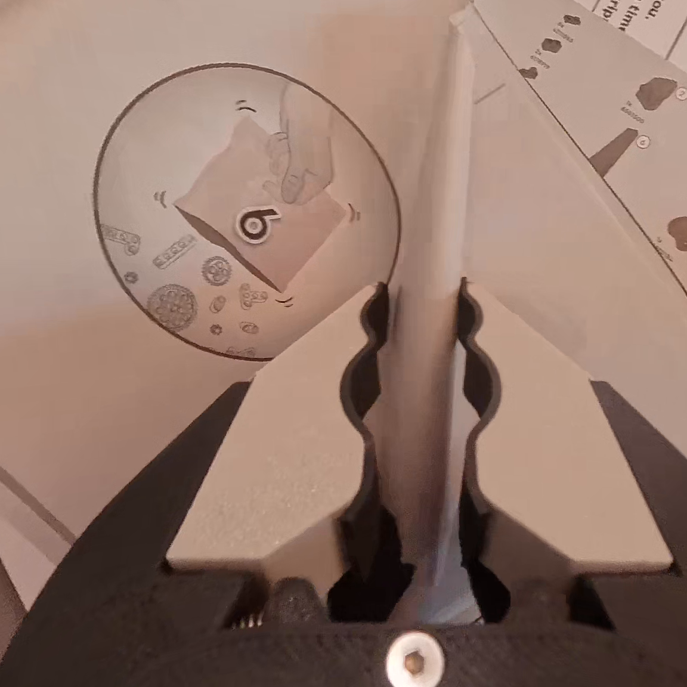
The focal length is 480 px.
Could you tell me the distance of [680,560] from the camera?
5.7 cm

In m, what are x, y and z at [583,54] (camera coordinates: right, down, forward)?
(0.081, -0.096, 0.146)

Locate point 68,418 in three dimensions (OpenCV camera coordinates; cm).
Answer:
(-6.7, 1.9, 13.6)

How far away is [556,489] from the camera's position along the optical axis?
6.8cm

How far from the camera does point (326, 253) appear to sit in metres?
0.147

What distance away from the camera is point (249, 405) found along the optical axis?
9.2 cm

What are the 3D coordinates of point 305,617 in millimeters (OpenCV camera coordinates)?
(-4, 32, 58)

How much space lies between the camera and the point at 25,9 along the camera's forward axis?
138 mm

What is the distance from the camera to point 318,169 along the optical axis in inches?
5.76

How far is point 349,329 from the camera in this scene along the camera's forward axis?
0.109 meters

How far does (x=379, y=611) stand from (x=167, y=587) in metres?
0.088

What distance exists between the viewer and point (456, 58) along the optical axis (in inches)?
5.40

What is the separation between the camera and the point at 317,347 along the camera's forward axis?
106 millimetres
